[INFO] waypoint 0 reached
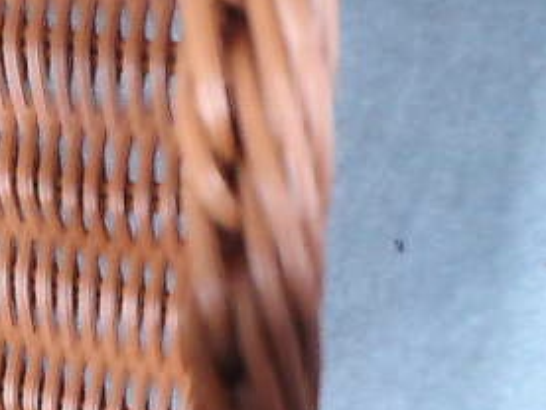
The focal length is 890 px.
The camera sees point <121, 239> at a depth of 6.9 inches.
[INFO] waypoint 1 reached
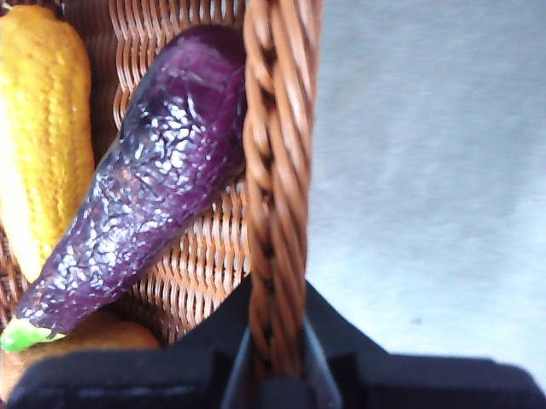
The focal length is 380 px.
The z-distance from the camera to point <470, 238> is 10.2 inches.
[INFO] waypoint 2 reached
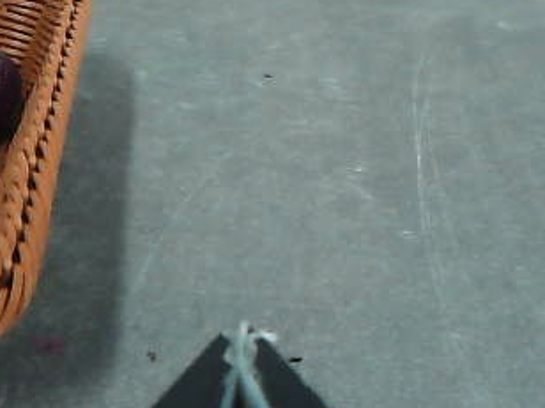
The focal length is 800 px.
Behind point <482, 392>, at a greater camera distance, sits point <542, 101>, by 8.6 inches.
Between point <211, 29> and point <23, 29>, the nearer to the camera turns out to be point <23, 29>.
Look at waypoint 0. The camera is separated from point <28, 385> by 7.3 inches.
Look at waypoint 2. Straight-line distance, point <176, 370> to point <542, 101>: 13.0 inches.
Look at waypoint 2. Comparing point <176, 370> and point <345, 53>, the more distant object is point <345, 53>.
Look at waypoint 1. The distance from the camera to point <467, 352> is 10.5 inches.
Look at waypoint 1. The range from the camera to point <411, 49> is 9.8 inches.
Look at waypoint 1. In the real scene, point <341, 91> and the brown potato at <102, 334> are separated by 8.4 inches, point to point.
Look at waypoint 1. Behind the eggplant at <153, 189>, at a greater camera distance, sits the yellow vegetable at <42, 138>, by 1.8 inches.
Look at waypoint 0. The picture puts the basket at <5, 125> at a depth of 7.2 inches.
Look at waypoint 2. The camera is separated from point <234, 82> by 19.1 inches.
